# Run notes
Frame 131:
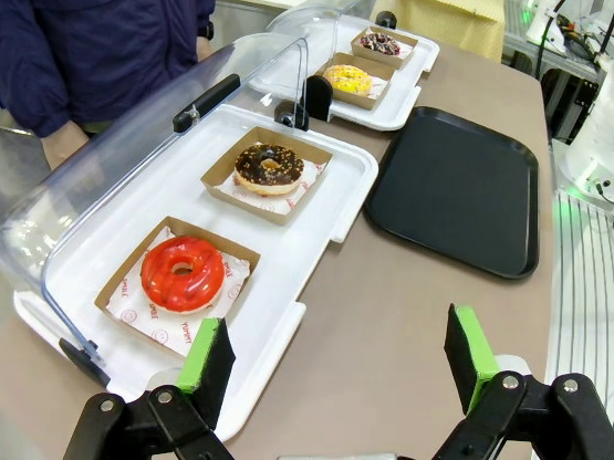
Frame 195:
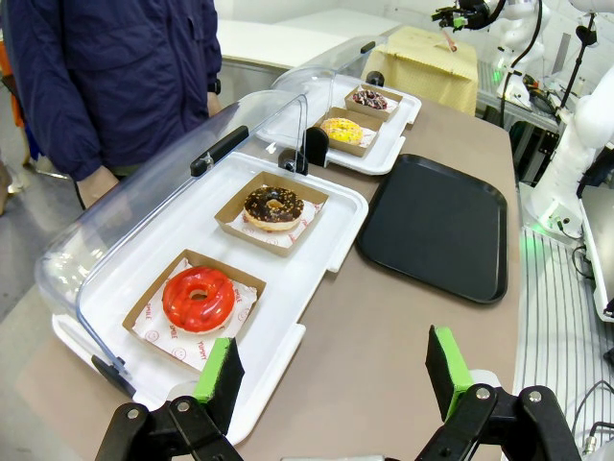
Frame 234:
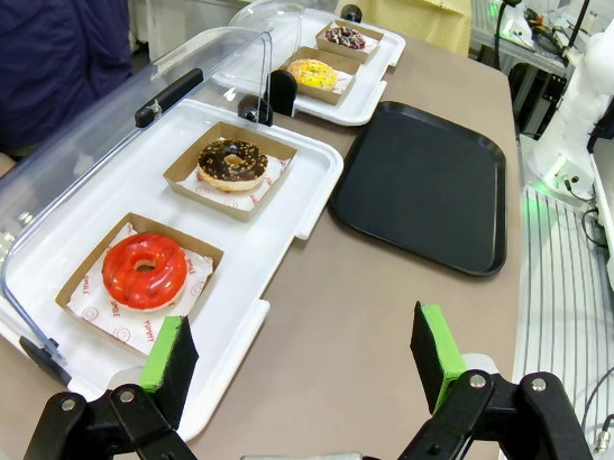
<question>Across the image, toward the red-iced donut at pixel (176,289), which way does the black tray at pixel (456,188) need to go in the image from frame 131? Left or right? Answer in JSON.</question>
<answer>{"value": "left"}</answer>
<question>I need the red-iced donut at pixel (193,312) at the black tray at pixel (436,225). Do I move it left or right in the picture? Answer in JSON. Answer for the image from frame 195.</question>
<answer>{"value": "right"}</answer>
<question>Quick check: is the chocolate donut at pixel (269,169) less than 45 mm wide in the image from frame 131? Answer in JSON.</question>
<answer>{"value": false}</answer>
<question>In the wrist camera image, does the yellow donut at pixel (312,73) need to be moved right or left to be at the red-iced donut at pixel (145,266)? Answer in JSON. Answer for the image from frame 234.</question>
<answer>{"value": "left"}</answer>
